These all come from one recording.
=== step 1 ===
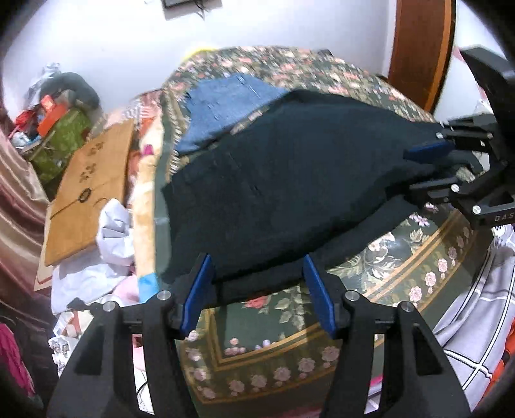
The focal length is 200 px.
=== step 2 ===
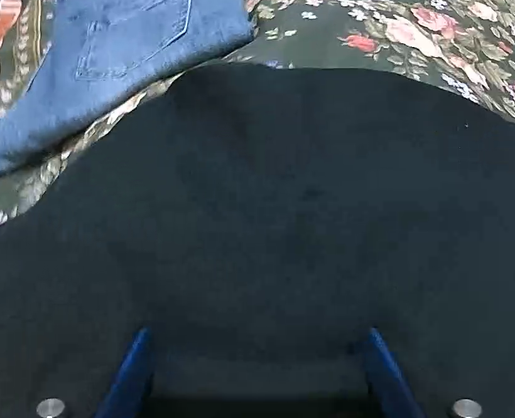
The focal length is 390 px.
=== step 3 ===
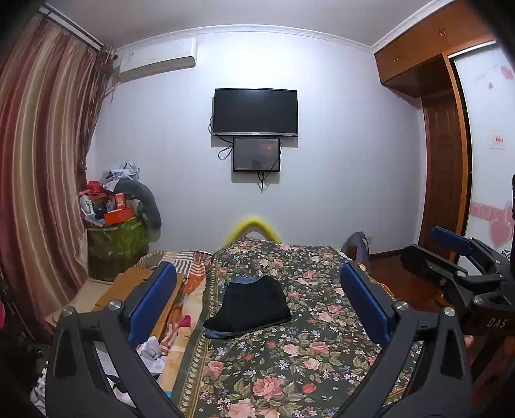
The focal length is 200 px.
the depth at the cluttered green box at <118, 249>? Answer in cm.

Approximately 123.7 cm

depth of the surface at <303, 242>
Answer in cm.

Approximately 183.8 cm

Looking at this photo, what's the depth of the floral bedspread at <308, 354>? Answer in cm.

Approximately 34.8 cm

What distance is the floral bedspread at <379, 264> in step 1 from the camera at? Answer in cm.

Approximately 11.7 cm

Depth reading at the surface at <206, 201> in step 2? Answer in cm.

Approximately 13.2 cm

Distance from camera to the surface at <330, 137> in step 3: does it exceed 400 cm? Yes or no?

No

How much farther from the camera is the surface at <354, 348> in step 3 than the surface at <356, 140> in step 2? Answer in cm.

20.5 cm

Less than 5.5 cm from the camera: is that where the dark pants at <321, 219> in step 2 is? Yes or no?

No

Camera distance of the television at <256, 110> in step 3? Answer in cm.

Approximately 152.0 cm

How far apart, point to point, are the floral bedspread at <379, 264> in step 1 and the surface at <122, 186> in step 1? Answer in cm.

Approximately 48.5 cm

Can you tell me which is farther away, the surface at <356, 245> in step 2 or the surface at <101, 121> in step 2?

The surface at <101, 121> in step 2

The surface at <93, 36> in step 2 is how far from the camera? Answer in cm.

Approximately 32.7 cm

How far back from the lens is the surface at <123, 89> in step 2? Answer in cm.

Approximately 24.2 cm

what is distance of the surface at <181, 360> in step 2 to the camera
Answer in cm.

Approximately 11.0 cm

